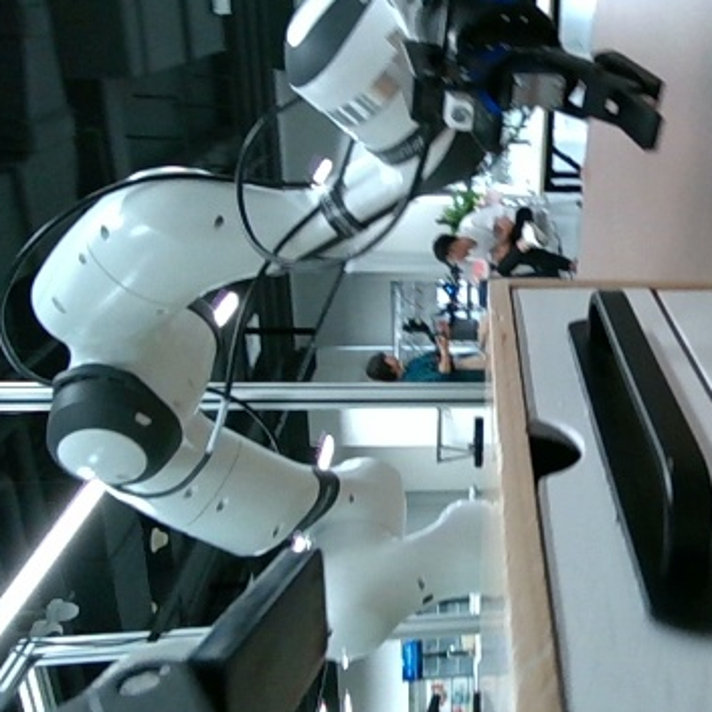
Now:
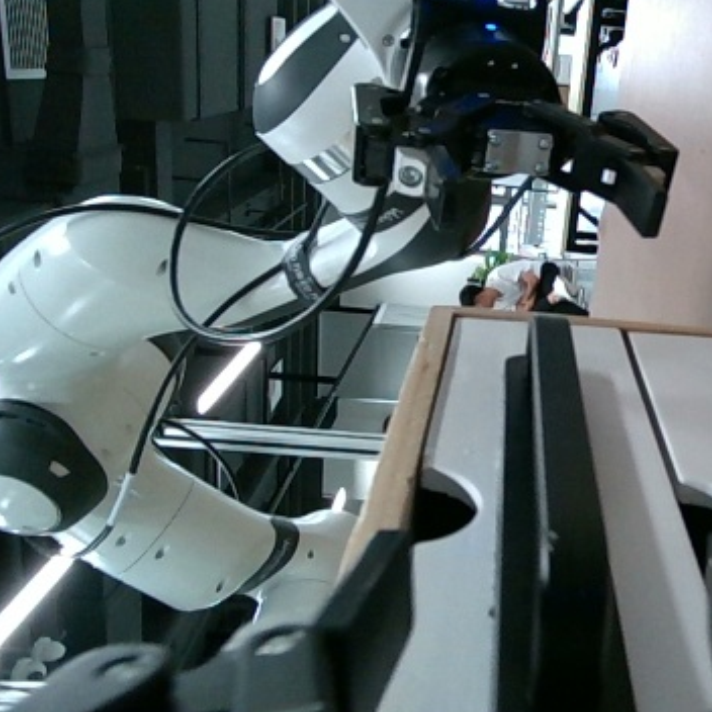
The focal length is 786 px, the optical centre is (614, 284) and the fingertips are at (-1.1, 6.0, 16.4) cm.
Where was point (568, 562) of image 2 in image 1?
[684, 475]
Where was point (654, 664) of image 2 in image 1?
out of view
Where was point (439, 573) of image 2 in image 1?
[569, 496]
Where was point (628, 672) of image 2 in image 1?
out of view
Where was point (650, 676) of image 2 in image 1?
out of view
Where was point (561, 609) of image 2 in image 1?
[684, 508]
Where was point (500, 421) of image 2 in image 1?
[578, 378]
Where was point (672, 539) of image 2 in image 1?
out of view
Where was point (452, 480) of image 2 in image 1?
[554, 427]
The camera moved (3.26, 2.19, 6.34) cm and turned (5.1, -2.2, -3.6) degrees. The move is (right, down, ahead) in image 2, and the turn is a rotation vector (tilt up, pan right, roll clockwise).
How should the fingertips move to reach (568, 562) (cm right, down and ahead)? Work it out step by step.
Same point in image 1: (684, 475)
Lens distortion: small
Without the rotation = (684, 475) rotated by (-5.1, 2.2, 3.6) degrees = (702, 557)
Shift in x = 702 - 568 = 134 px
Pixels from centre = 702 - 614 = 88 px
Depth = (focal length · move right - pixels from centre · move ahead) / shift = (786 · 3.26 - 88 · 6.34) / 134 = (2562.36 - 557.92) / 134 = 2004.44 / 134 = 15.0 cm
Right of the camera = (x - centre x) · depth / focal length = (568 - 614) · 15.0 / 786 = -0.9 cm
Down from the camera = (y - centre y) · depth / focal length = (562 - 284) · 15.0 / 786 = 5.3 cm
Offset = (right, down, depth) - fingertips = (-0.9, 5.3, 15.0) - (-1.1, 6.0, 16.4) = (0.2, -0.7, -1.4) cm
Is that point where the fingertips would close? yes
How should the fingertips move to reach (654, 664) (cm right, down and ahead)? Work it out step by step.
Same point in image 1: out of view, so can't triangulate
Estimated depth ≈ 16.5 cm
Right of the camera = (x - centre x) · depth / focal length = (654 - 614) · 16.5 / 786 = 0.8 cm
Down from the camera = (y - centre y) · depth / focal length = (664 - 284) · 16.5 / 786 = 8.0 cm
Offset = (right, down, depth) - fingertips = (0.8, 8.0, 16.5) - (-1.1, 6.0, 16.4) = (1.9, 2.0, 0.1) cm
Is that point where the fingertips would close? no
